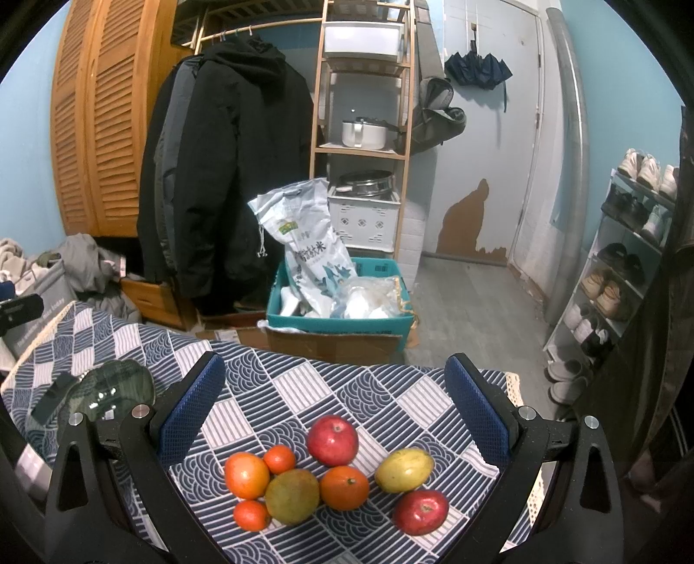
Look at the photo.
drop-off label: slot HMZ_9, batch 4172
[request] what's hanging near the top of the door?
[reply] a dark folded umbrella
[request] How far into the scene is the yellow fruit near (404, 470), counting from the camera?
[reply] 10.4 in
[request] Work out how far the greenish fruit near (292, 496) is from the camera's viewpoint.
[reply] 8.9 in
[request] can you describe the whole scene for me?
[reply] several pieces of fruit sit on a table covered with a blue and white patterned cloth, with two dark gripper parts reaching in from the bottom. behind it there are dark jackets hanging up, a shelf with pots and bins, and a teal bin with bags in it. a shoe rack stands on the right near a worn door.
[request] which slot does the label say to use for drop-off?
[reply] the label says to use slot HMZ_9.
[request] Can you tell me which is farther away, the surface at (250, 170) or the surface at (469, 441)?
[reply] the surface at (250, 170)
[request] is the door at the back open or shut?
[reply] the door at the back looks shut.
[request] Is the worktop near (304, 382) at less than 9 in from the camera? Write 1 for yes and 0 for no.
[reply] 0
